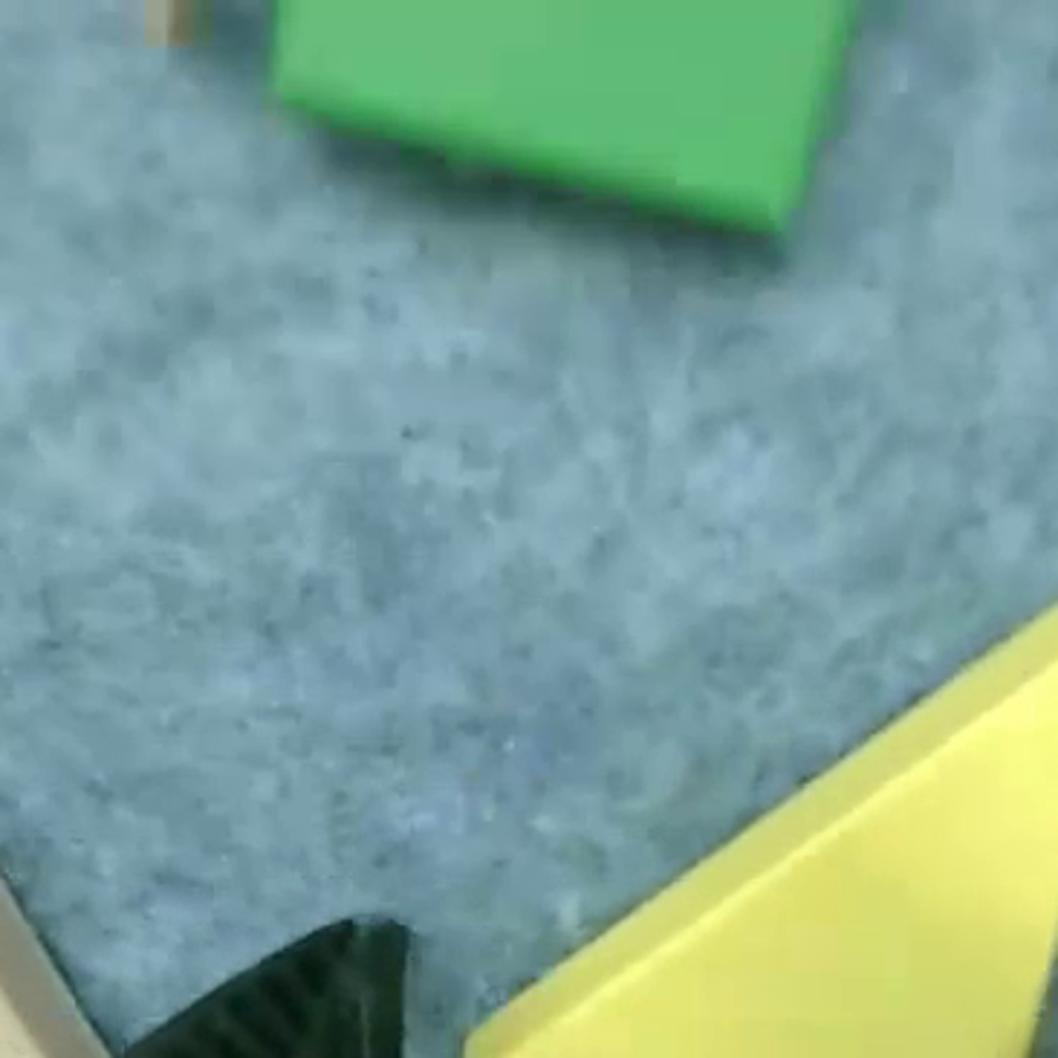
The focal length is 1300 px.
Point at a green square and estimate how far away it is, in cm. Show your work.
Position in the image: (672, 102)
Endpoints: (316, 114), (819, 114)
Size in pixels = 819 - 316 = 503 px
Actual size ≈ 3.2 cm
Depth = focal length · actual size / size in pixels = 1300 · 3.2 / 503 = 8.3 cm
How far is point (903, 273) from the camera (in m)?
0.09
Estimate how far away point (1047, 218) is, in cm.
9.3
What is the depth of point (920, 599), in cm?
10.4
